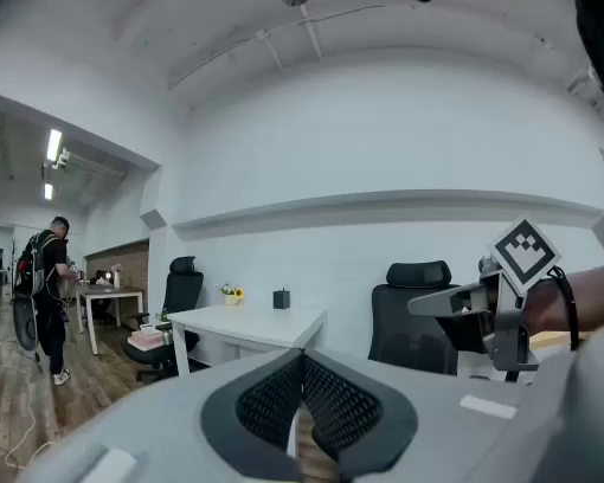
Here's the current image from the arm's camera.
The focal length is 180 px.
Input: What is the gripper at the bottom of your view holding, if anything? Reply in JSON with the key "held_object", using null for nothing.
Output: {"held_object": null}
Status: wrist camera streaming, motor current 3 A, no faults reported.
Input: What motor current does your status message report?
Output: The reported motor current is 3 A.
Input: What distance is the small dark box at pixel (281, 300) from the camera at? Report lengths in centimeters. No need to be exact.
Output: about 114 cm
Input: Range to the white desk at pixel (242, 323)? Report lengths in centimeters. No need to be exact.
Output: about 79 cm
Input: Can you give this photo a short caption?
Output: A wide-angle view of a white-walled office with desks, black chairs and a person wearing a backpack on the left.
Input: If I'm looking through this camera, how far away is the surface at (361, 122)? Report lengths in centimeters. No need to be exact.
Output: about 115 cm
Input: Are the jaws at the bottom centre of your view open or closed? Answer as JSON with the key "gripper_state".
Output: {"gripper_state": "closed"}
